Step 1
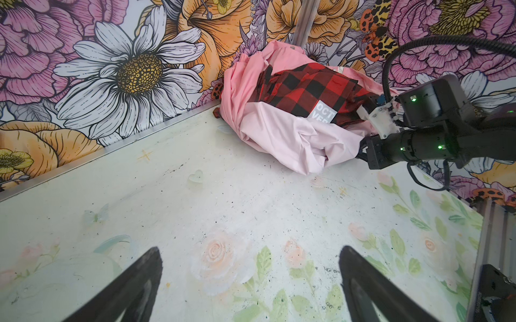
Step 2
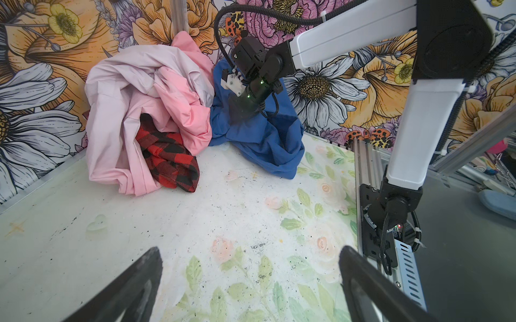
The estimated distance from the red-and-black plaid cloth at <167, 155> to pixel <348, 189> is 500 mm.
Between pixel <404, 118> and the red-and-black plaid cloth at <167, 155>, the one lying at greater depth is the red-and-black plaid cloth at <167, 155>.
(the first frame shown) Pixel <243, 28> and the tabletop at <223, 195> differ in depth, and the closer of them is the tabletop at <223, 195>.
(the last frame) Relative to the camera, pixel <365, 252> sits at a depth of 407 mm.
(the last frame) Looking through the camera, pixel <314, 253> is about 392 mm away.
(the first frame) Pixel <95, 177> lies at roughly 387 mm from the camera.
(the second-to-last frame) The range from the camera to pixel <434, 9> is 428 mm.
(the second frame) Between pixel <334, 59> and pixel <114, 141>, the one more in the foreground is pixel <114, 141>.
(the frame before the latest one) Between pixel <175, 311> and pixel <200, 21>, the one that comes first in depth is pixel <175, 311>.
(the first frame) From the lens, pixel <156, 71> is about 425 mm away.
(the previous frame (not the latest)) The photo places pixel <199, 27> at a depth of 429 mm.
